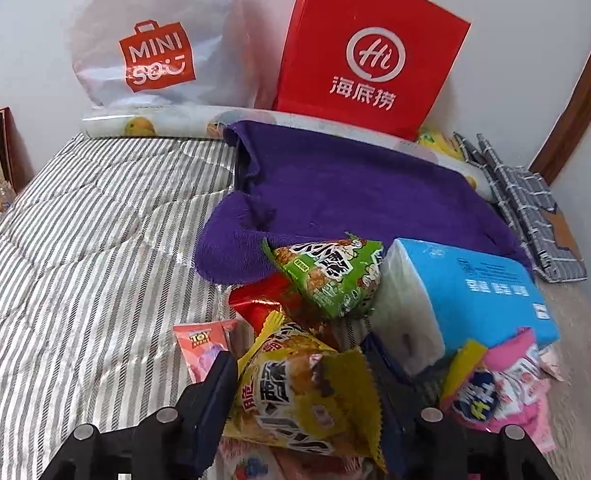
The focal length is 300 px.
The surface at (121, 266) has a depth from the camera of 18.7 centimeters.
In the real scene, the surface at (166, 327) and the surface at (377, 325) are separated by 14.1 centimeters, point to point.
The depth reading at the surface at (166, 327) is 16.2 centimeters.
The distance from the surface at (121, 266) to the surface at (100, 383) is 8.9 centimeters.
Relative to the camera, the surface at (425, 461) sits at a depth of 5.4 centimeters.
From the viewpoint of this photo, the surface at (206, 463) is 6.0 centimeters away.
